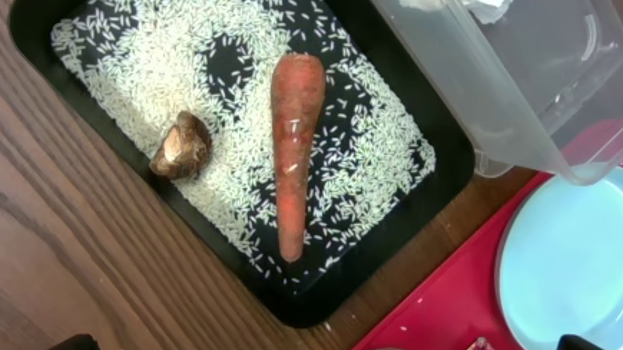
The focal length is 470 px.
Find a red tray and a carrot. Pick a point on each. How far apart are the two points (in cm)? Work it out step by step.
Red tray: pixel (448, 313), depth ≈ 39.6 cm
Carrot: pixel (298, 81), depth ≈ 30.3 cm
Difference across the image ≈ 21.3 cm
Depth difference = 39.6 - 30.3 = 9.3 cm
Total distance = sqrt(difference across the image^2 + depth difference^2) = sqrt(21.3^2 + 9.3^2) = 23.2 cm
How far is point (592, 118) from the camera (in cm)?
36.0
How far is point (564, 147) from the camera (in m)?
0.346
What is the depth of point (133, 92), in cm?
30.6
